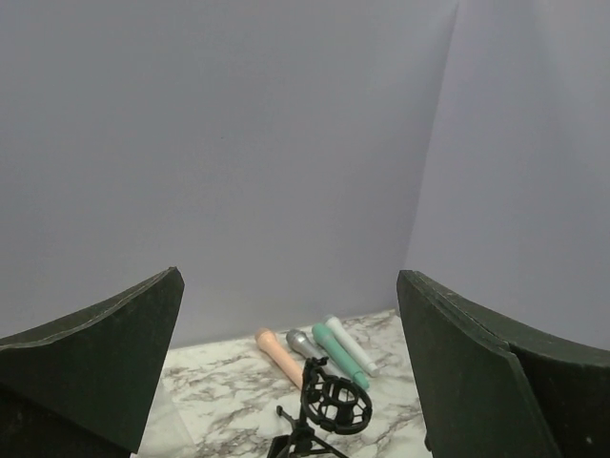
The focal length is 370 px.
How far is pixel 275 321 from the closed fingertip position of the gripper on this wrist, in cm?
89.1

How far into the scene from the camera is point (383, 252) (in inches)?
44.93

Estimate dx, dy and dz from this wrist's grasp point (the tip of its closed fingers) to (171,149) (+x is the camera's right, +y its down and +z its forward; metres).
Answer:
(-0.266, -0.187, 0.593)

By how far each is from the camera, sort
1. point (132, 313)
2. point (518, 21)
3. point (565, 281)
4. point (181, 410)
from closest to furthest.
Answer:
point (132, 313), point (181, 410), point (565, 281), point (518, 21)

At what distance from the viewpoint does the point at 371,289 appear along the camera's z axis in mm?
1165

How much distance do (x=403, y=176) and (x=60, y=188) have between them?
0.842 meters

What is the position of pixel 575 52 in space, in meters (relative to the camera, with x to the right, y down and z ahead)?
(0.557, -0.375, 0.768)

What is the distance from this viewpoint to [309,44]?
2.680 feet

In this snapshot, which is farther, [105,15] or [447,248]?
[447,248]

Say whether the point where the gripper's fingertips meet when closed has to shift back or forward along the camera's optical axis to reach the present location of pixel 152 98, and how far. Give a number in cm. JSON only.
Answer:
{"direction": "forward", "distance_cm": 54.7}

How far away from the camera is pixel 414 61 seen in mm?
977

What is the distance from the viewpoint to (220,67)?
740 mm

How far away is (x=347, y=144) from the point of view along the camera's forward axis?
0.951m

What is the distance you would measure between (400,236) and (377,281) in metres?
0.159

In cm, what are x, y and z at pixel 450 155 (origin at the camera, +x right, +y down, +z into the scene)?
(40.3, -22.1, 104.9)

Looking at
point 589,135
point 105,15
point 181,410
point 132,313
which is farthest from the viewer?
point 589,135

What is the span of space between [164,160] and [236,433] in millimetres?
533

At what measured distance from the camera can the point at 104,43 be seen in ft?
2.074

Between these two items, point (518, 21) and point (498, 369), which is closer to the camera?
point (498, 369)

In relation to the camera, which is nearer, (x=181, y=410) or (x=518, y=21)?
(x=181, y=410)

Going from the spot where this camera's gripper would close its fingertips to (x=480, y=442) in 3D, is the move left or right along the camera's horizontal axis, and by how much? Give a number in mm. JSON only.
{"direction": "right", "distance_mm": 44}

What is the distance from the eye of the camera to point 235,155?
0.814 m

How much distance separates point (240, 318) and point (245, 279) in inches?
4.24

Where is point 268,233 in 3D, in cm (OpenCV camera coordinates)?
(-9.6, -0.1, 91.5)

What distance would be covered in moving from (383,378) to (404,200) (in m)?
0.515

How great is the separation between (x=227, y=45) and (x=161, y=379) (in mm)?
690

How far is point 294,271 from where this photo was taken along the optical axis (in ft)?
3.247
